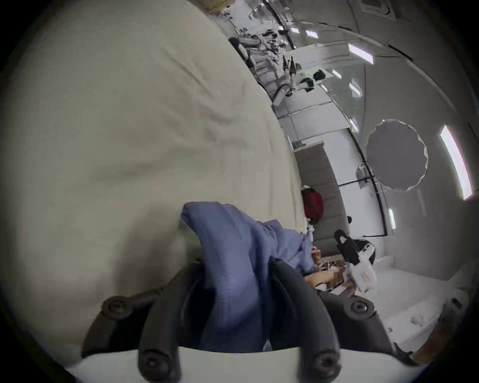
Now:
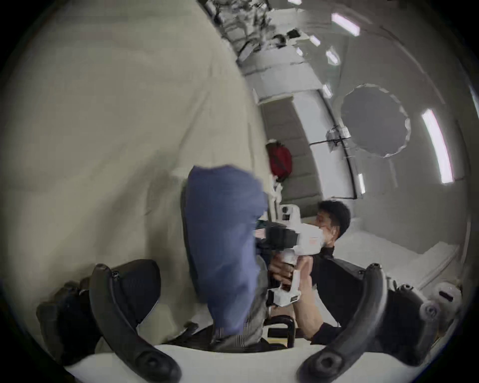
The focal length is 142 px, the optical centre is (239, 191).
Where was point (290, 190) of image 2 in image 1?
[322, 231]
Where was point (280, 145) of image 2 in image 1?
[313, 190]
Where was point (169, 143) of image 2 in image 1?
[269, 207]
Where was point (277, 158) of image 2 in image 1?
[310, 202]
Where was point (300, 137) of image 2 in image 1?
[330, 181]
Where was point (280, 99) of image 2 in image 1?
[313, 145]
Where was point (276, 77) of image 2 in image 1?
[306, 120]
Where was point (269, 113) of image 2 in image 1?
[303, 160]
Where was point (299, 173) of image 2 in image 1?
[329, 215]
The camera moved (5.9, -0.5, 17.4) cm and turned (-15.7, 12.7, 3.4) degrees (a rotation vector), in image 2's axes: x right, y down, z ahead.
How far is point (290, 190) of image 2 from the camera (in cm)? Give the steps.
In image 1: (322, 231)
Lens distortion: too large to triangulate
Estimated depth ≈ 102.8 cm
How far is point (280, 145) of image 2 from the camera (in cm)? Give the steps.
In image 1: (313, 190)
Lens distortion: too large to triangulate
Estimated depth ≈ 101.6 cm
